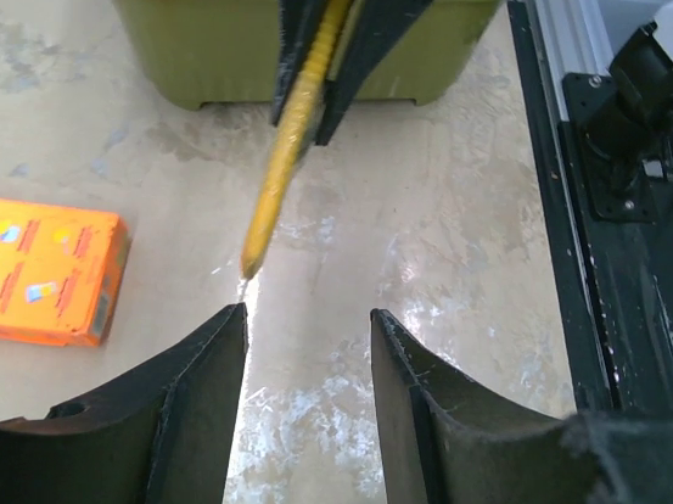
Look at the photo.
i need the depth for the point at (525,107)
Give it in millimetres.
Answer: 555 millimetres.
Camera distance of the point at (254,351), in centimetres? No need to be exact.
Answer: 40 centimetres.
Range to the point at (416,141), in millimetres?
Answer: 514 millimetres.
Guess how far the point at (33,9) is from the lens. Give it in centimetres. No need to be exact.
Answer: 52 centimetres.
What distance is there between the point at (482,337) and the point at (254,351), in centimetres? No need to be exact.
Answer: 20 centimetres.
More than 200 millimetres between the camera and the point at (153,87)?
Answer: Yes.
